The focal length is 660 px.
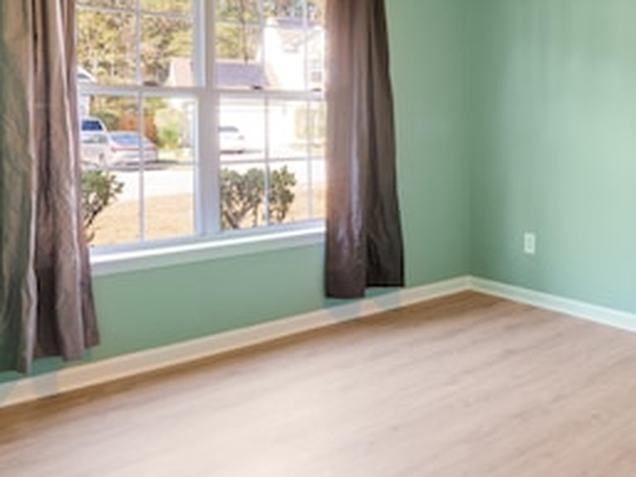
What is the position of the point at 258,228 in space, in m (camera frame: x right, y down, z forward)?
(-0.29, -0.08, 3.83)

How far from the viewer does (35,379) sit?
3257 mm

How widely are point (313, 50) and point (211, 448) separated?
2194 millimetres

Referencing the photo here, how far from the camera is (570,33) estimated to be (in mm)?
3556

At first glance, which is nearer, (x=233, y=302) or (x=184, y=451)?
(x=184, y=451)

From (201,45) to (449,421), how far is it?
2172 millimetres

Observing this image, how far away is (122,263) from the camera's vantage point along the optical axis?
3.36 m

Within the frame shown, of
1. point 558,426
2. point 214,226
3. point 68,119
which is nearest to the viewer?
point 558,426

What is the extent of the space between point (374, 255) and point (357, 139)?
2.30 feet

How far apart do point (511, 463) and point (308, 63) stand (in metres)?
2.45

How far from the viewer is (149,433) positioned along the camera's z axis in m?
2.84

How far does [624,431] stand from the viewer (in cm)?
243

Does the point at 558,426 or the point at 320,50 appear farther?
the point at 320,50

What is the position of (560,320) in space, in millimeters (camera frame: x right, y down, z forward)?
(1406, 479, 3729)

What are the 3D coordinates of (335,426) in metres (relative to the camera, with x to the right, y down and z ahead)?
(0.10, 0.70, 2.73)

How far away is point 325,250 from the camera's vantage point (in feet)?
12.8

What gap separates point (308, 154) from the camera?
13.0ft

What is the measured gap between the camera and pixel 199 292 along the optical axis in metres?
3.58

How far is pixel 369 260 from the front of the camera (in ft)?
13.1

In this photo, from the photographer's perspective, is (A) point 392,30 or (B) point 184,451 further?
(A) point 392,30

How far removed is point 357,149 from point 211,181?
0.80 metres

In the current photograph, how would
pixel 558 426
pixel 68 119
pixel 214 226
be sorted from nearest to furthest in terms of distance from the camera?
pixel 558 426, pixel 68 119, pixel 214 226

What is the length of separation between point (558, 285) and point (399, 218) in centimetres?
105
